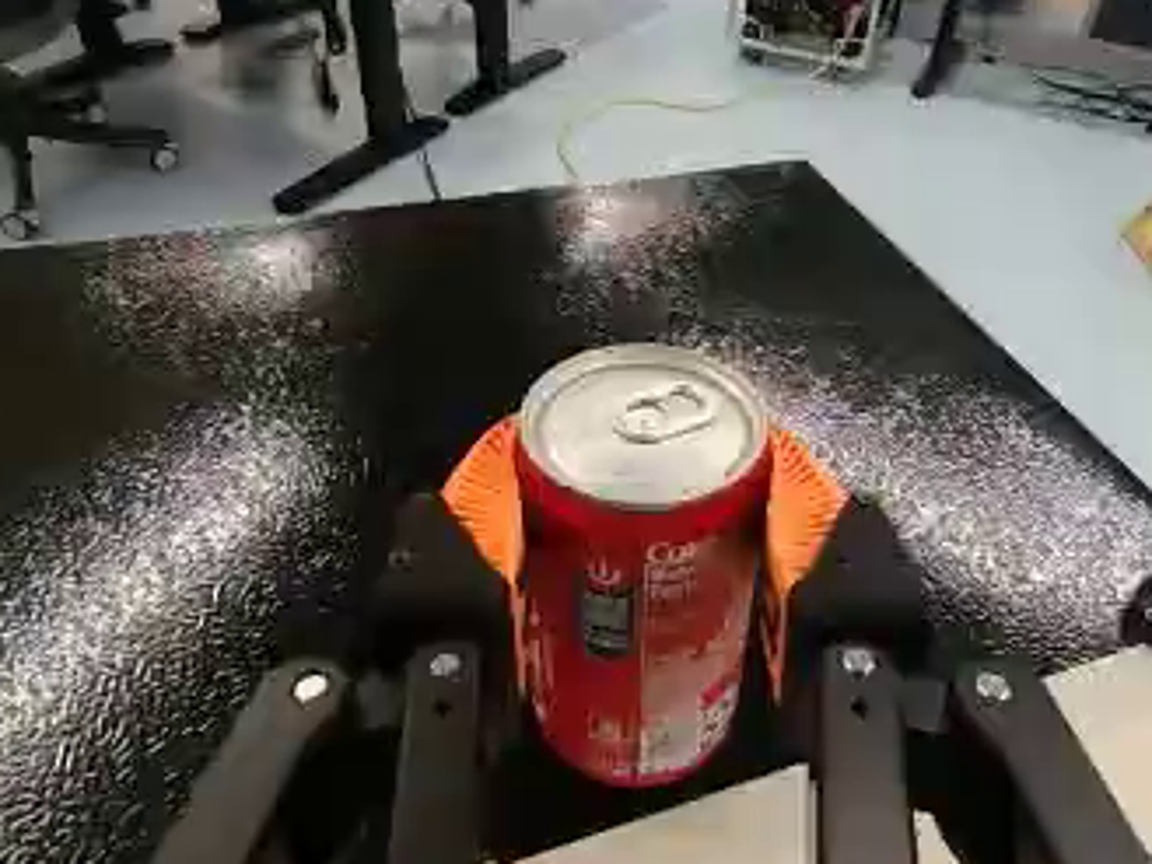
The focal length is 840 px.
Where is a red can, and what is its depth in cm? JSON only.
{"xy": [639, 438], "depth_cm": 17.7}
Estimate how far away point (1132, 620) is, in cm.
27.2
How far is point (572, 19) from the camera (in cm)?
325.7
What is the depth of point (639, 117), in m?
2.546
